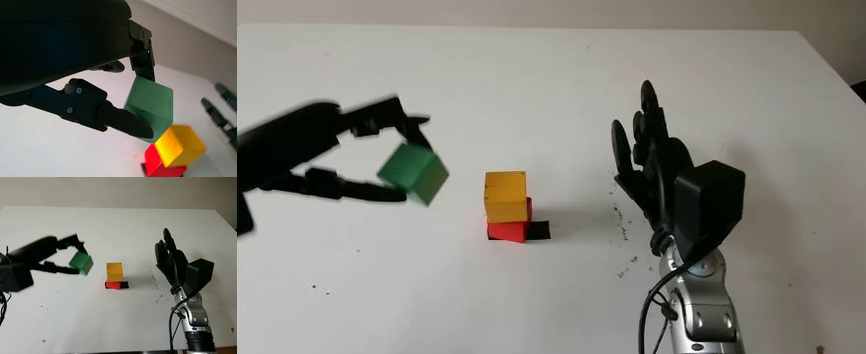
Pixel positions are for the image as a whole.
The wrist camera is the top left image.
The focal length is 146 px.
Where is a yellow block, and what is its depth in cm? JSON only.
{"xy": [179, 145], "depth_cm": 19.2}
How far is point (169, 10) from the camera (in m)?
0.496
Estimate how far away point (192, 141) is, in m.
0.203
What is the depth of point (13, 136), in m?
0.210
